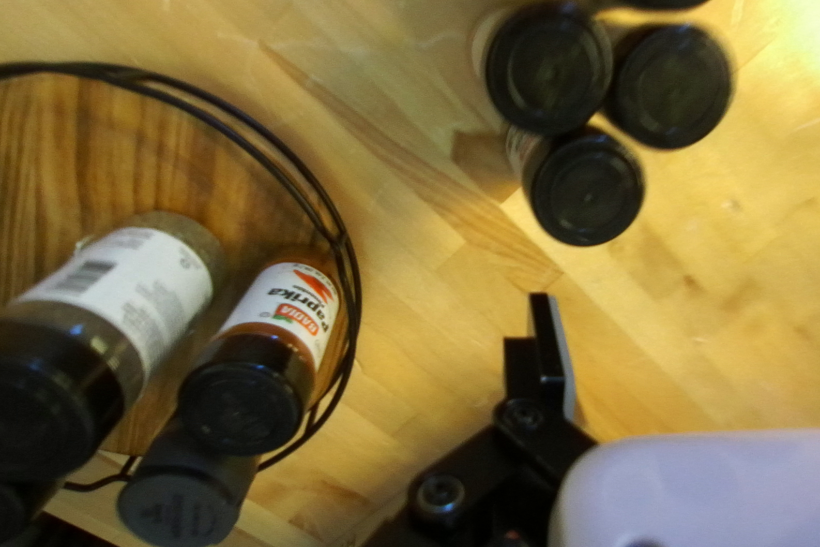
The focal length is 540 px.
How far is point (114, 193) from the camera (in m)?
0.27
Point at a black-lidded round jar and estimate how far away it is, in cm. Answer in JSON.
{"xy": [671, 86], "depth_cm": 19.0}
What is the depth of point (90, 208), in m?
0.27
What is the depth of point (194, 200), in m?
0.27
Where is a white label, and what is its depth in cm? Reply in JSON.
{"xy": [288, 301], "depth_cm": 23.4}
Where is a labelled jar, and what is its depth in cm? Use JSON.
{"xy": [89, 330], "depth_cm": 18.4}
